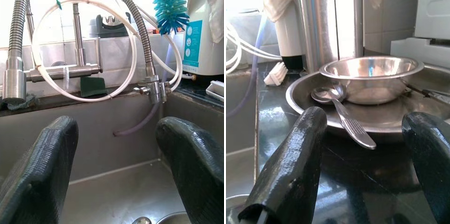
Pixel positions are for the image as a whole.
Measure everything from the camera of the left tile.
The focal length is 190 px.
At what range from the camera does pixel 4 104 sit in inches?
15.75

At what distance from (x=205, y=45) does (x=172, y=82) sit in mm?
121

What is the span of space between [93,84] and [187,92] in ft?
0.723

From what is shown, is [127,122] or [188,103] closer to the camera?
[188,103]

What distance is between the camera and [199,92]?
1.365 feet

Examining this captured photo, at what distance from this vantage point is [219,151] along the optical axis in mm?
66

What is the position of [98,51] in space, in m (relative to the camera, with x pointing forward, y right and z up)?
(0.446, -0.032, 0.144)

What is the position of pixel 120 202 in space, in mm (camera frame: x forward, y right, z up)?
(441, 18, -211)

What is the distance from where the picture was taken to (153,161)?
55.5 cm

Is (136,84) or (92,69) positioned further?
(136,84)

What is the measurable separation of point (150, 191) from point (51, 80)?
0.352 meters

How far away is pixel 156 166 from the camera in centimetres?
54.1

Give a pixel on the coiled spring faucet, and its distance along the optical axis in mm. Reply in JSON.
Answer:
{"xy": [14, 52], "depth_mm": 208}

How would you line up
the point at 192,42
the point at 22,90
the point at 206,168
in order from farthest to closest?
the point at 192,42
the point at 22,90
the point at 206,168

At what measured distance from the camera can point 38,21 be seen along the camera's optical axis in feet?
1.227

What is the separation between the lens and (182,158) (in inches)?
3.07

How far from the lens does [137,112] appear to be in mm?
485

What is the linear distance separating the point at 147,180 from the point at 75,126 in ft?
1.469
